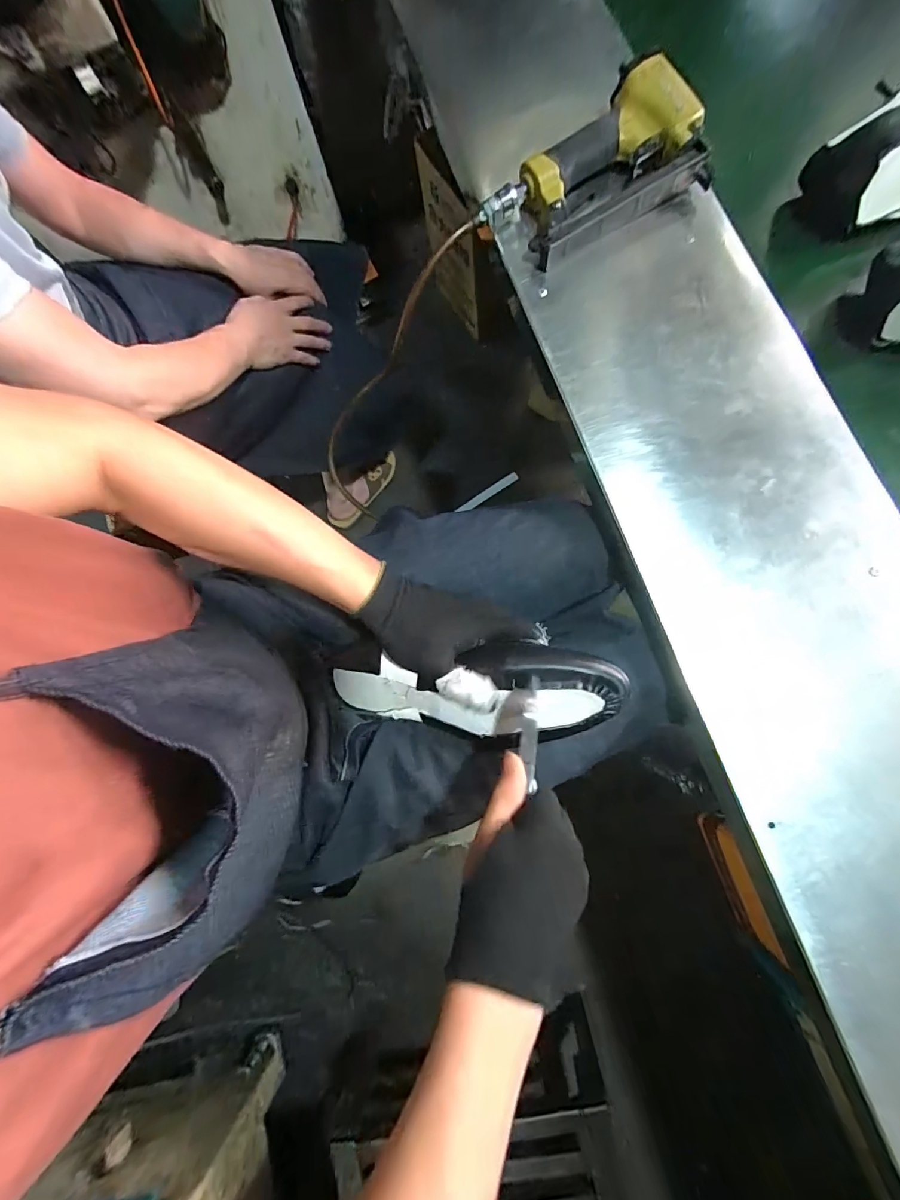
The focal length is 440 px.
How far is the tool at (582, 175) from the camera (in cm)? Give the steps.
Opposite edges: (530, 252), (697, 95)
Real span parallel to the image plane ≈ 22.8 cm
Span in the image = sqrt((697 - 530)^2 + (252 - 95)^2) = 229 px
Depth = focal length * real span / span in the image = 440 * 22.8 / 229 = 43.8 cm
